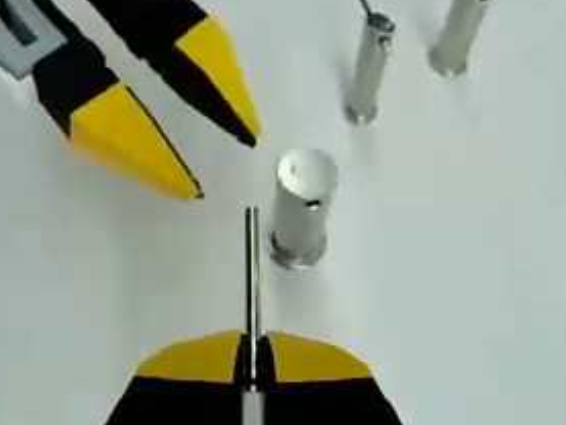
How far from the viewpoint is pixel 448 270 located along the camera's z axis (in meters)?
0.189

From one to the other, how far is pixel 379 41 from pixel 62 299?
7.12 inches

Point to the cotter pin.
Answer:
(250, 278)

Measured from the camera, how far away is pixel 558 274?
0.187 meters

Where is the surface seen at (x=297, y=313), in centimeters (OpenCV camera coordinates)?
(0.7, 4.3, 18.1)

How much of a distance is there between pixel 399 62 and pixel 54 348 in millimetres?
240

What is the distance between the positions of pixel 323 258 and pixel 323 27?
0.148m

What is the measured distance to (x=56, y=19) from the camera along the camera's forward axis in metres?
0.122

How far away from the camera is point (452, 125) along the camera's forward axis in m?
0.223

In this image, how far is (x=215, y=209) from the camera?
0.657 feet

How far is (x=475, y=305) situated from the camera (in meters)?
0.183

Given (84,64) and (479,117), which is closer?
(84,64)

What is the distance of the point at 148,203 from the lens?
7.89 inches

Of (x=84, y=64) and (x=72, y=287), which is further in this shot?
(x=72, y=287)

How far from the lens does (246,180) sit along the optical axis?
0.207m

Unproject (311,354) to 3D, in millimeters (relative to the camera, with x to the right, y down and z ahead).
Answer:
(7, 35, 102)

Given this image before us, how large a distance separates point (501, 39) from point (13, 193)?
32.0 cm

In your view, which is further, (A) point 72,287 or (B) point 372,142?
(B) point 372,142
